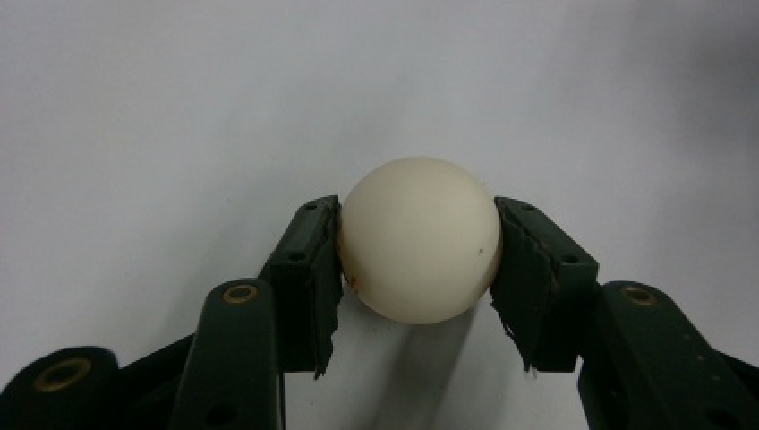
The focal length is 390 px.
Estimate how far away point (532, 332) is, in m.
0.070
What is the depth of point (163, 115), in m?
0.139
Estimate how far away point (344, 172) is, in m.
0.132
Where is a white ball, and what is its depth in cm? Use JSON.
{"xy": [419, 224], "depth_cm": 7.0}
